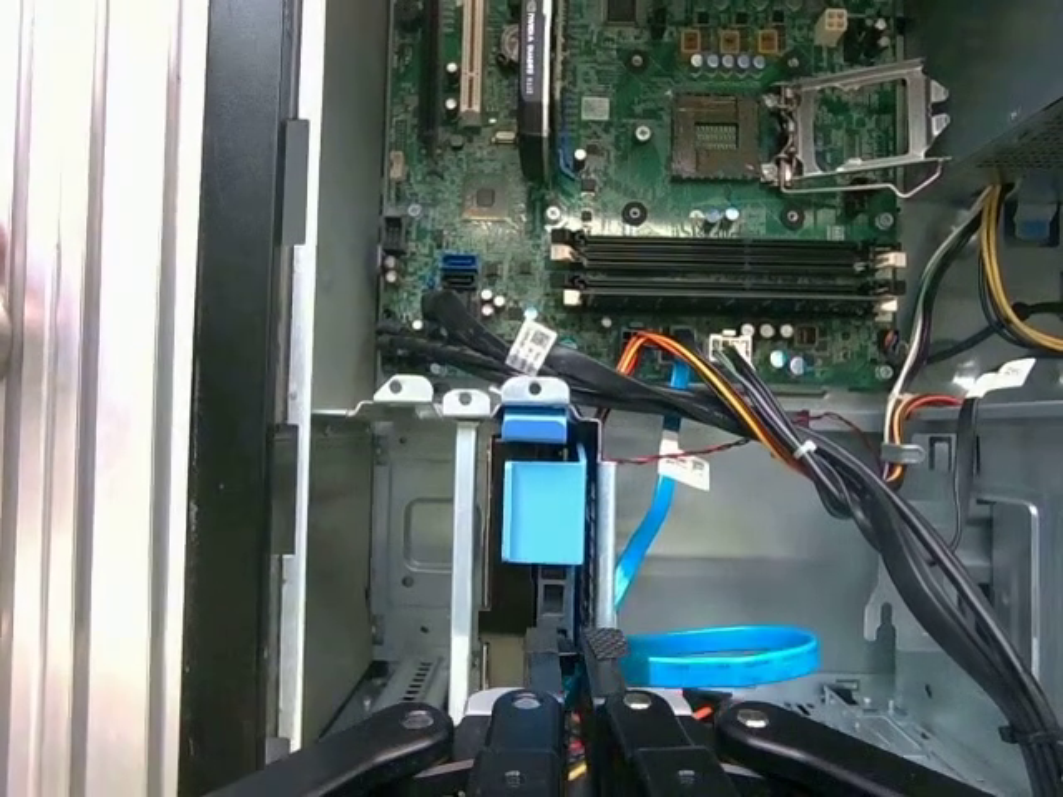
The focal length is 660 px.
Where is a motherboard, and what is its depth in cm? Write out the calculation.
Pixel: (588, 150)
Edge pixels: (386, 185), (896, 197)
Apparent size = sqrt((896 - 386)**2 + (197 - 185)**2) = 510 px
Real size ~ 24.1 cm
Distance = focal length * real size / apparent size = 660 * 24.1 / 510 = 31.2 cm
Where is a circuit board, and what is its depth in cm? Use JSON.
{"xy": [628, 75], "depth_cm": 31.5}
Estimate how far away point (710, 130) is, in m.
0.312
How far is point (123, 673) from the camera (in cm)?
33.0
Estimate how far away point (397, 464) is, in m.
0.326
